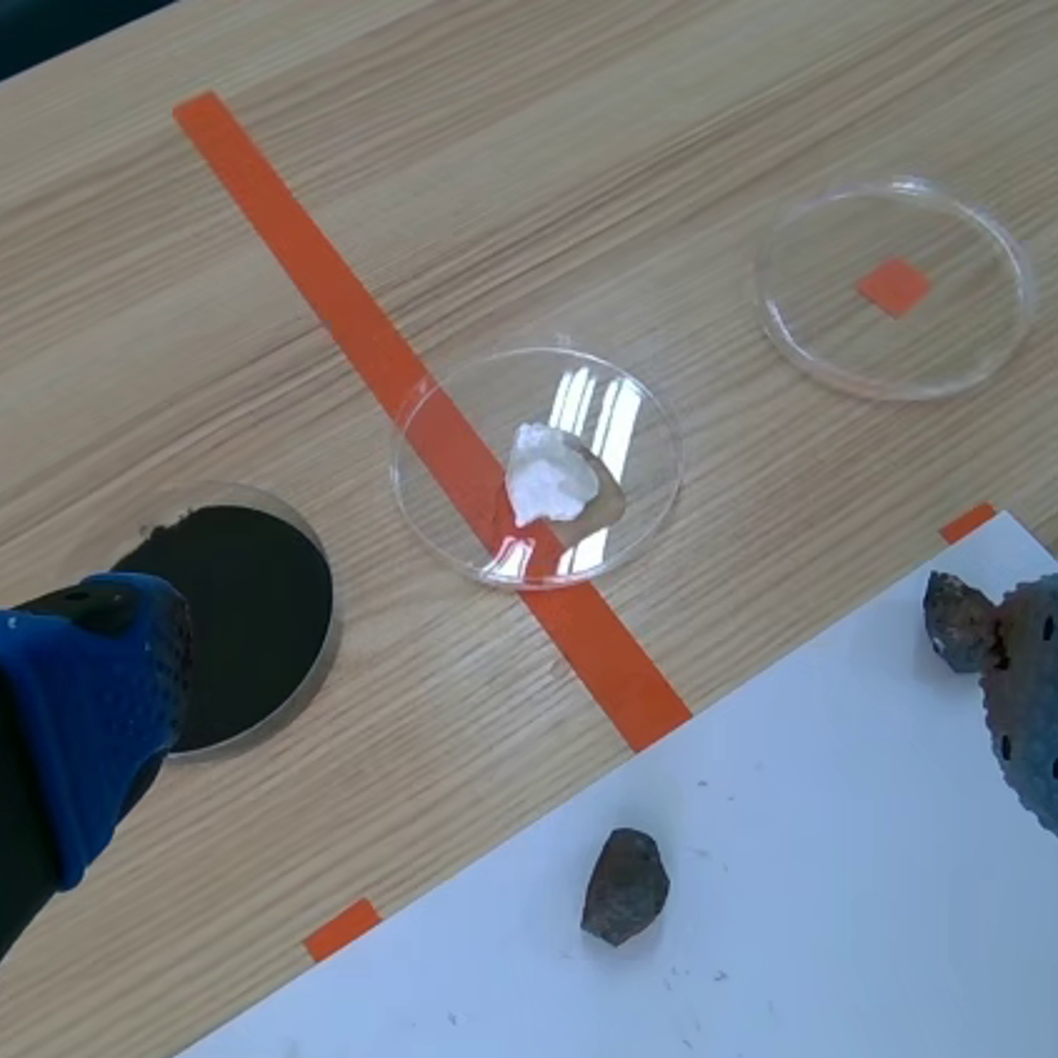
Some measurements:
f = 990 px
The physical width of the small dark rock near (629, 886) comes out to 1.8 cm.
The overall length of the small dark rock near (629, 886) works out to 2.7 cm.
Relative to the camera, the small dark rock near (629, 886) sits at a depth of 23.7 cm.
